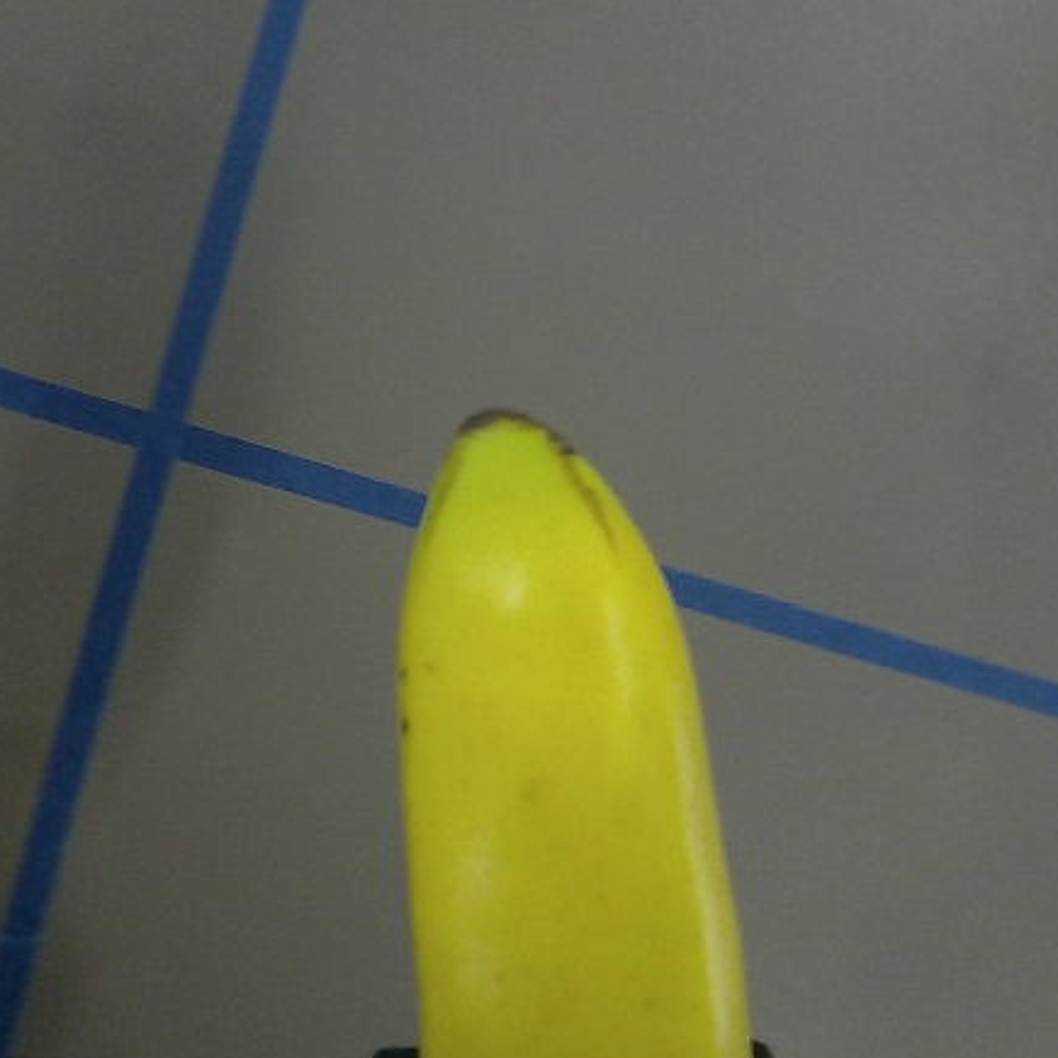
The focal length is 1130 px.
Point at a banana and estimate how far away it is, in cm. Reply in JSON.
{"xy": [575, 927], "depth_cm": 12.8}
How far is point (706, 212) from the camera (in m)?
0.329
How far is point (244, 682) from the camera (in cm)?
30.5
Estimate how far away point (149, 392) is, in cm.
30.4
